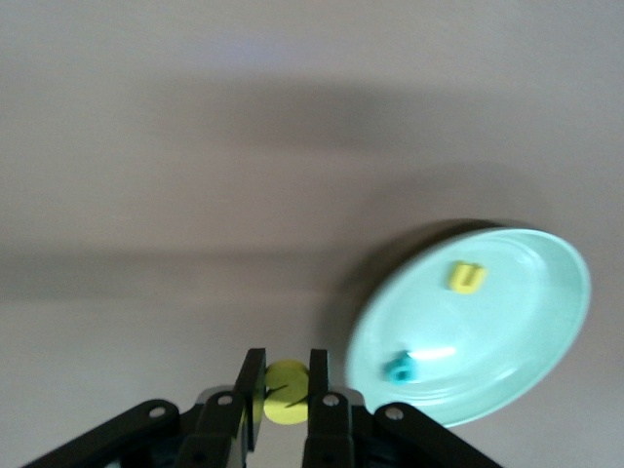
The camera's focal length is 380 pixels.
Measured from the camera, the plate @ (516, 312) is 32.1 centimetres away.
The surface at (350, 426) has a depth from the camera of 10.6 centimetres.
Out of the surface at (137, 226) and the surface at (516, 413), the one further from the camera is the surface at (516, 413).
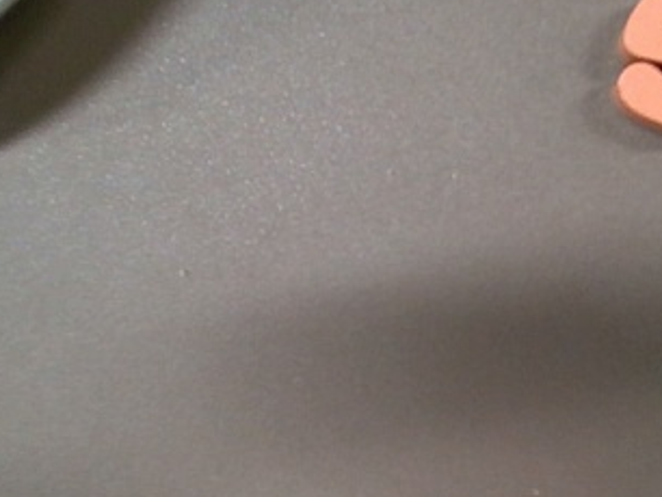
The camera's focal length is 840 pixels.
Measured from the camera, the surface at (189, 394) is 15.8 centimetres away.
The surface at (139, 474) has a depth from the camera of 15.9 centimetres.
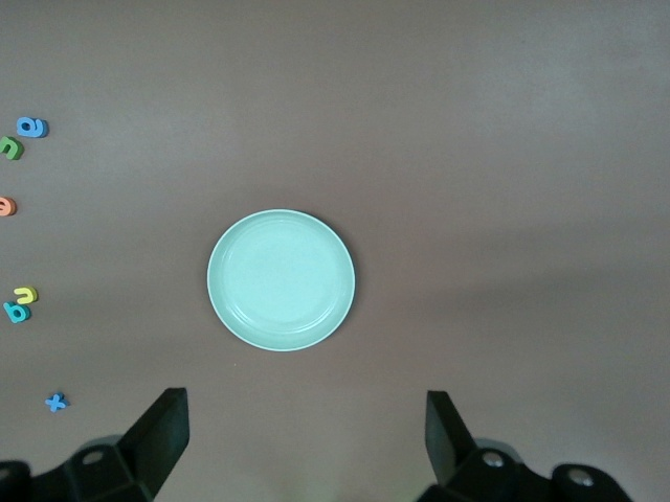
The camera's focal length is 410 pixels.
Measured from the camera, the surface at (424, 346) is 59.2 centimetres away.
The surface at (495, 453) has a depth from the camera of 10.5 centimetres.
